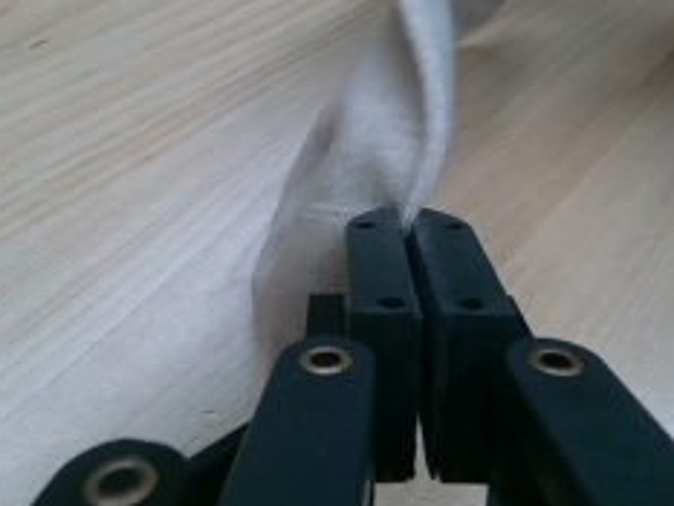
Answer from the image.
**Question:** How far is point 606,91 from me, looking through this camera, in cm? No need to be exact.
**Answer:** 22

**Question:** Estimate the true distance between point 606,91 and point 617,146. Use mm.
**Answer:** 26

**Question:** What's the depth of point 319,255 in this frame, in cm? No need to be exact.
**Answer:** 12

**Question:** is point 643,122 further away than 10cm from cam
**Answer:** yes

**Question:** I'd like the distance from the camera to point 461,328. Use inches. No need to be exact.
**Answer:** 3

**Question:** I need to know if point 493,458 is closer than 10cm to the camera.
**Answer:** yes

